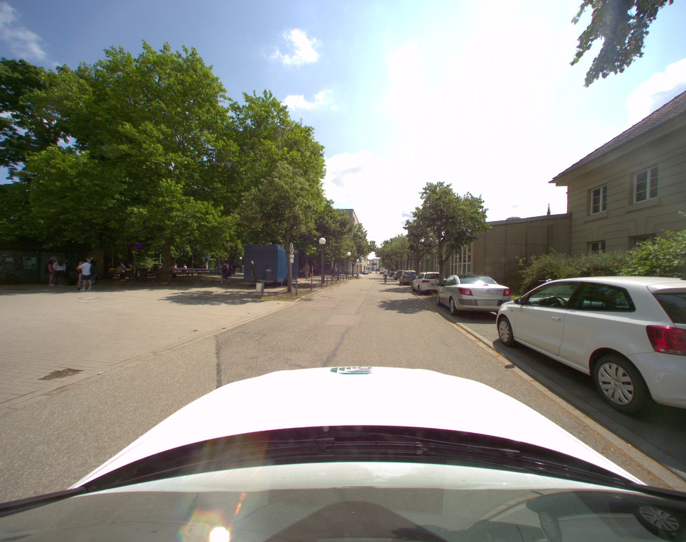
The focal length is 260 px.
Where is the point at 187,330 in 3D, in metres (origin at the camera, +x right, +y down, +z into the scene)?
(-4.02, 1.52, 6.44)

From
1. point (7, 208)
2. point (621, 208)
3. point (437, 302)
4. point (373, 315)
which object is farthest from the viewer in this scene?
point (7, 208)

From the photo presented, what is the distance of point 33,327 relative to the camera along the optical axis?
6158mm

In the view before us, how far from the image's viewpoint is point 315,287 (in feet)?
68.0

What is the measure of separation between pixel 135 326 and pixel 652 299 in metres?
9.72

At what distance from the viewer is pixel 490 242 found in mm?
17331

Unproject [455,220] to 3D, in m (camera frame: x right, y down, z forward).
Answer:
(5.37, -2.42, 12.74)

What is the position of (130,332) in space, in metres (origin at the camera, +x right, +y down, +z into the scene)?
(-5.16, 1.47, 6.10)

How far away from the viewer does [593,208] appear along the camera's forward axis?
15.4 metres

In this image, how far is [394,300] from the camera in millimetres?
13654

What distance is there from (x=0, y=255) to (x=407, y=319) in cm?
2477

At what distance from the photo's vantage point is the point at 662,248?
6.23 meters

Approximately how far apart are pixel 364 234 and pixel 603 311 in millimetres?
47822

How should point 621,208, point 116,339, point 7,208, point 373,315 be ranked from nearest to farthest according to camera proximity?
point 116,339, point 373,315, point 621,208, point 7,208

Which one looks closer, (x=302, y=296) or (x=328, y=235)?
(x=302, y=296)

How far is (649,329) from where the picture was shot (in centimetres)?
254

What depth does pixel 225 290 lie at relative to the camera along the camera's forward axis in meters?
15.8

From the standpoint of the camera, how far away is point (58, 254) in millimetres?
18451

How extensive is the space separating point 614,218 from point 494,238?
224 inches

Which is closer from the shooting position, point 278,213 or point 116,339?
point 116,339

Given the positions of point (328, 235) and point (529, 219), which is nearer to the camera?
point (529, 219)

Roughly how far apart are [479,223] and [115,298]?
18430 millimetres

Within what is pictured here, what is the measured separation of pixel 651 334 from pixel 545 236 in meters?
17.8
